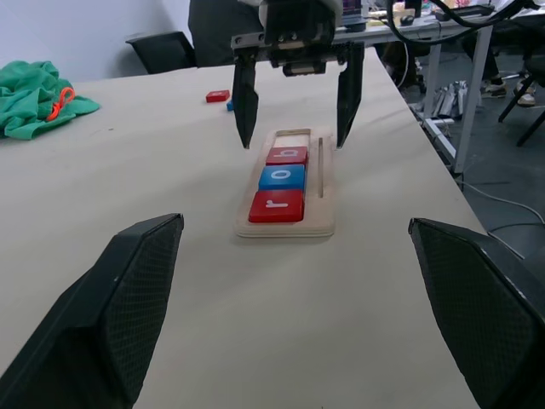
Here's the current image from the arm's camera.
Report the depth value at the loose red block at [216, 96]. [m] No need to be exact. 0.47 m
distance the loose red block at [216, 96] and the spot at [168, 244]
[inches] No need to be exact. 17 in
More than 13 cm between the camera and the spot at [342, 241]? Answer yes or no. Yes
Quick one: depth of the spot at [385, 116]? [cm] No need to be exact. 35 cm
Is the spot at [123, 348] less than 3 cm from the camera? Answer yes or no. No
